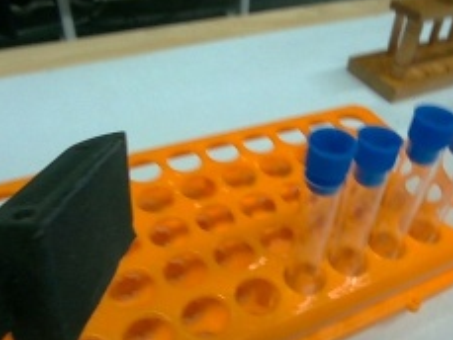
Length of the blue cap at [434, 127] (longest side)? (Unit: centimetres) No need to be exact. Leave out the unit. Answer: 2
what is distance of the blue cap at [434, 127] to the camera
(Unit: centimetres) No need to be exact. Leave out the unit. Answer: 15
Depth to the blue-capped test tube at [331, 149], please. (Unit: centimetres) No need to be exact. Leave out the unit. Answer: 15
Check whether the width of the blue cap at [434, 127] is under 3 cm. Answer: Yes
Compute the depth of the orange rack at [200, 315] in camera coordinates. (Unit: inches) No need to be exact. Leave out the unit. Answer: 7
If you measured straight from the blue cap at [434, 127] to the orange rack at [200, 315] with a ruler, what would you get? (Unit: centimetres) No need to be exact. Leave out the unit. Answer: 11
